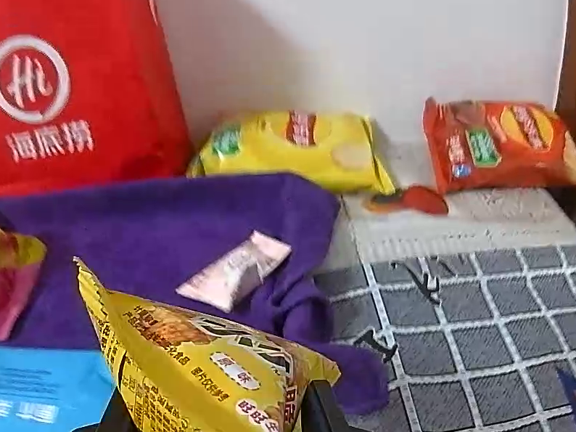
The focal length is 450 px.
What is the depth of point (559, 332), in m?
0.243
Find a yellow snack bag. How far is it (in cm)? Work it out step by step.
Location: (330, 151)
Opposite edges: (202, 147), (376, 154)
Size in pixels = √((376 − 202)² + (154 − 147)²) = 174 px
Actual size ≈ 16.4 cm
Distance = focal length × actual size / size in pixels = 450 × 16.4 / 174 = 42.4 cm
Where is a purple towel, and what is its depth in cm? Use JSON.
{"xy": [144, 237], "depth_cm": 38.3}
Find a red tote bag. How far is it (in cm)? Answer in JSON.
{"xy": [43, 53], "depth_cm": 32.2}
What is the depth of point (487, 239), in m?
0.330
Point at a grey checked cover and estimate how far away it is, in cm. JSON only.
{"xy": [475, 335], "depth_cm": 25.8}
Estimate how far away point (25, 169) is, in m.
0.407
